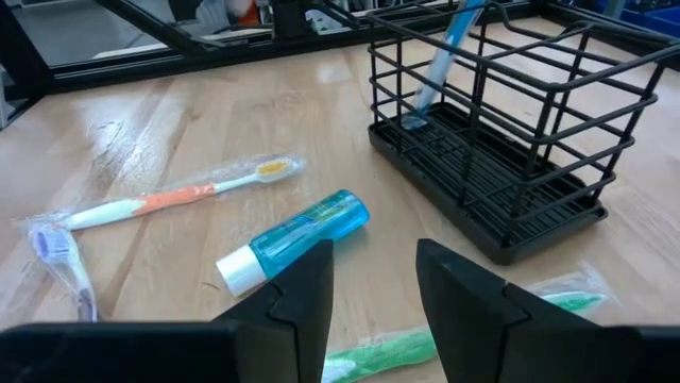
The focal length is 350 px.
the orange-handled toothbrush seen at 181,197 depth:
10 in.
the point at 439,299 depth estimate:
3 in.
the orange-handled toothbrush seen at 181,197 to the teal toothpaste tube seen at 298,239 straight line:
5 in.
nearest pick (the teal toothpaste tube seen at 298,239, the point at 248,71):
The teal toothpaste tube seen at 298,239.
